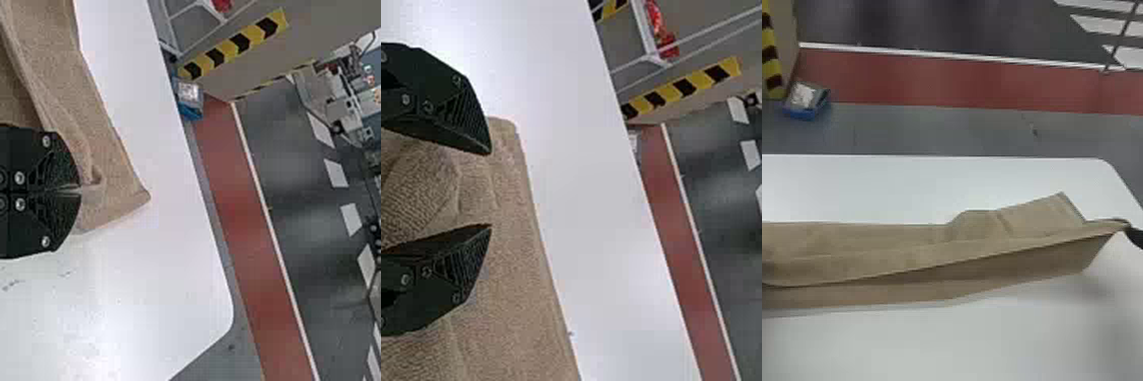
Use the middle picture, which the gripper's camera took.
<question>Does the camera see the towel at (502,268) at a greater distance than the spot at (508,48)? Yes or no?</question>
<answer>No</answer>
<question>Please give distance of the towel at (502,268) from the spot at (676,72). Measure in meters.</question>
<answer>1.89</answer>
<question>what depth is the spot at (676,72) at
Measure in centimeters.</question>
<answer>187</answer>
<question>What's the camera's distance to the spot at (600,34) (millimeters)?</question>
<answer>2143</answer>
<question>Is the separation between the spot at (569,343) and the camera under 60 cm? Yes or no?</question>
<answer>Yes</answer>
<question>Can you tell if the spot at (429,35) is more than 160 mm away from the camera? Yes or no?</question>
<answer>Yes</answer>
